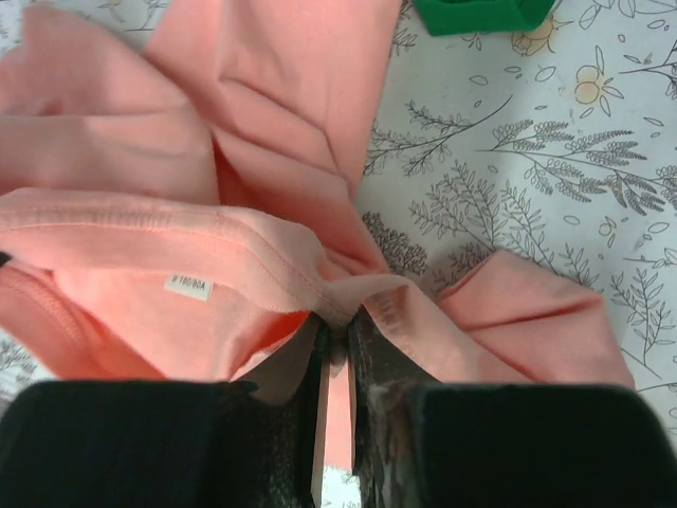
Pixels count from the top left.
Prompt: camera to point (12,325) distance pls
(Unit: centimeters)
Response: 19.8

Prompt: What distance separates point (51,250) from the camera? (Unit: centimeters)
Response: 16.5

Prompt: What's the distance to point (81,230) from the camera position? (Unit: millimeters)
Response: 157

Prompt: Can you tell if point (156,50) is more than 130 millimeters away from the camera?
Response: yes

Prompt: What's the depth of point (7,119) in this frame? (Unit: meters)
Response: 0.191

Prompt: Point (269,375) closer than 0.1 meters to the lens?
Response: yes

